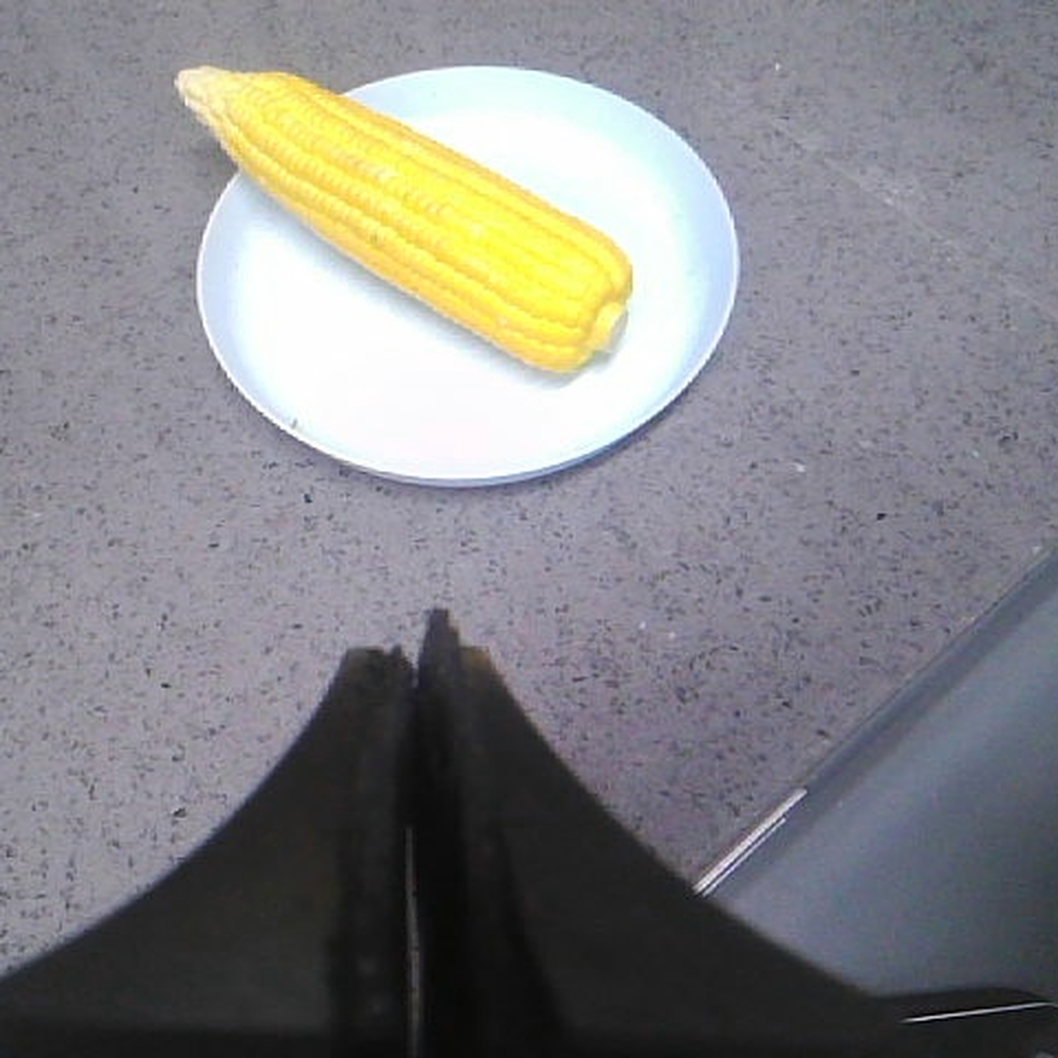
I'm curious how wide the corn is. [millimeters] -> The corn: about 45mm.
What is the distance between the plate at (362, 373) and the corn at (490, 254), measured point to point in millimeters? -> Best guess: 63mm.
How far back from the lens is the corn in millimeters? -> Around 331mm.
